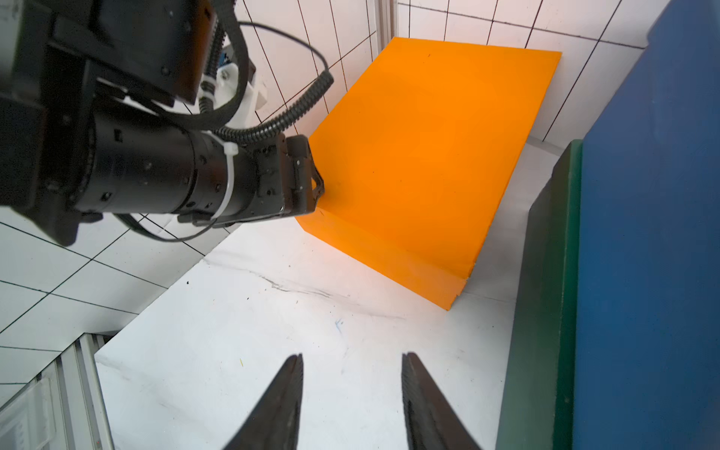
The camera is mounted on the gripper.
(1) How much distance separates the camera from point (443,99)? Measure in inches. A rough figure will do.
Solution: 13
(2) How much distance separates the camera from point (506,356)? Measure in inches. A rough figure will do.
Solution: 11
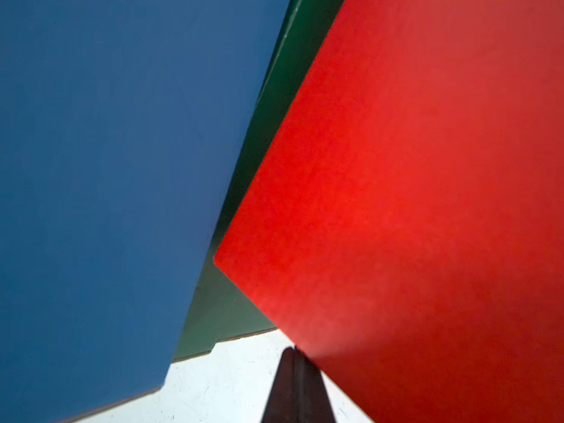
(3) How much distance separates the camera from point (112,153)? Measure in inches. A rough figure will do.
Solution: 3
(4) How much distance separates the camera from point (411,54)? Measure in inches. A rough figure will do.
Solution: 3
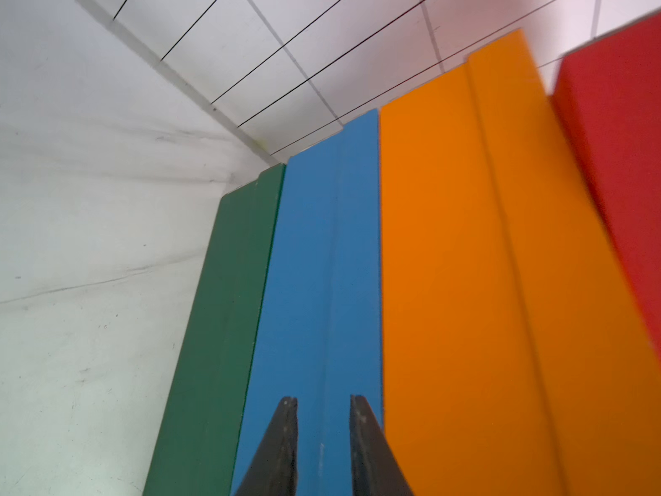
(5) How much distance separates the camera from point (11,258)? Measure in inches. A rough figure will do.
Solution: 8
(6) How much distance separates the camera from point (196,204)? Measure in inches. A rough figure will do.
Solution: 14
